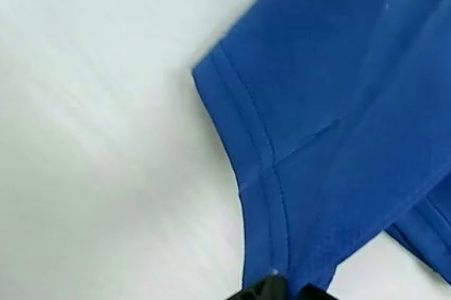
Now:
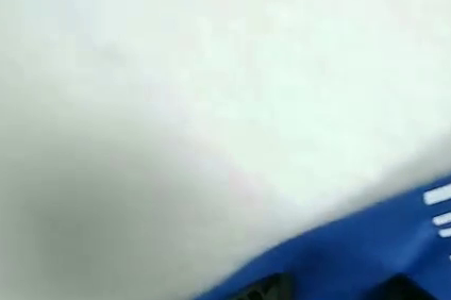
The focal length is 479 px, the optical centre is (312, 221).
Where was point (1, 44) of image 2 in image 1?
out of view
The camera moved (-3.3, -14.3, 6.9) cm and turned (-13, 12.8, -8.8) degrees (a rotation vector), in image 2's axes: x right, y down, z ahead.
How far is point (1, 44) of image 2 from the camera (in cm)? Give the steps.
Match in image 1: out of view, so can't triangulate
Estimated depth ≈ 8.4 cm
